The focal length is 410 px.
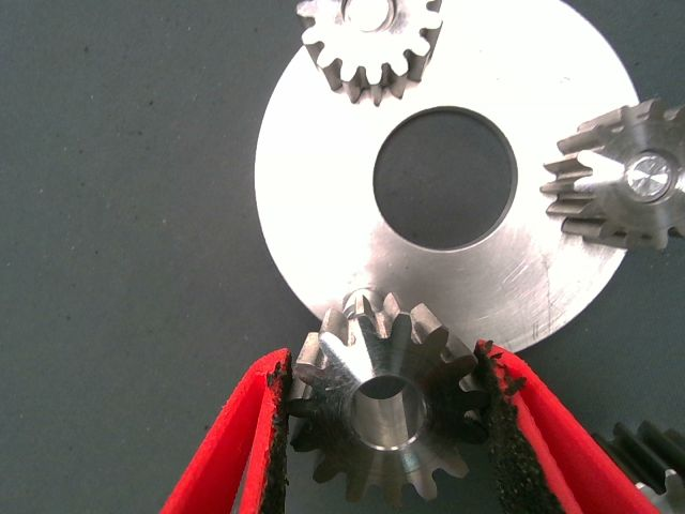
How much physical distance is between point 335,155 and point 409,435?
0.318 ft

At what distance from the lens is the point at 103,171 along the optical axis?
16.1cm

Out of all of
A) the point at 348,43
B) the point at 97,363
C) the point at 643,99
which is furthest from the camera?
the point at 97,363

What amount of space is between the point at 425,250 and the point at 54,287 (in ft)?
0.499

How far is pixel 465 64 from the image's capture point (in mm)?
140

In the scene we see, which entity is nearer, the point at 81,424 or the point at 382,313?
the point at 382,313

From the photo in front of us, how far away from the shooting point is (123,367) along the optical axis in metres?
0.170

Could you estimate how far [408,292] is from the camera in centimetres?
15.1

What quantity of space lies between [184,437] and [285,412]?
0.118m

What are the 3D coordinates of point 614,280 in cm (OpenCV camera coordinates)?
(9.9, 1.1, 15.2)

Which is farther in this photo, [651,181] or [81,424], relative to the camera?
[81,424]

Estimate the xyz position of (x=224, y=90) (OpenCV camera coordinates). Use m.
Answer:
(-0.047, -0.060, 0.154)

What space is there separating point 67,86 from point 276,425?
16.0 cm

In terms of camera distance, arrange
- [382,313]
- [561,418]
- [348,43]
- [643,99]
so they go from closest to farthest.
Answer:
[561,418] → [382,313] → [348,43] → [643,99]

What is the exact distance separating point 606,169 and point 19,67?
21.2cm

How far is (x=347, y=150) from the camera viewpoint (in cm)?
14.7

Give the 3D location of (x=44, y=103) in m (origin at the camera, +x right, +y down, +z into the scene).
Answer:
(-0.120, -0.058, 0.160)

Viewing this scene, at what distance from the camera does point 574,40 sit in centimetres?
13.7

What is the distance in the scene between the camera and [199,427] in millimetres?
171

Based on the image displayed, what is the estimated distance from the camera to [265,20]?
0.150m

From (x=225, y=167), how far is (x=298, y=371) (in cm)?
10.0

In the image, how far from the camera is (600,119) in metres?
0.125

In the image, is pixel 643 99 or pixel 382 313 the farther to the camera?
pixel 643 99
